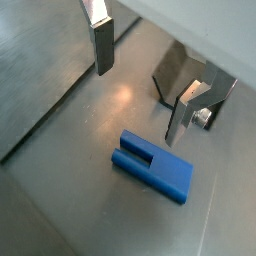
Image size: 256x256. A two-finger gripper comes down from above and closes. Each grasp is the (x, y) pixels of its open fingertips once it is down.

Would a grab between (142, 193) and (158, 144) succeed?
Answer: Yes

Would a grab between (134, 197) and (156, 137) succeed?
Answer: Yes

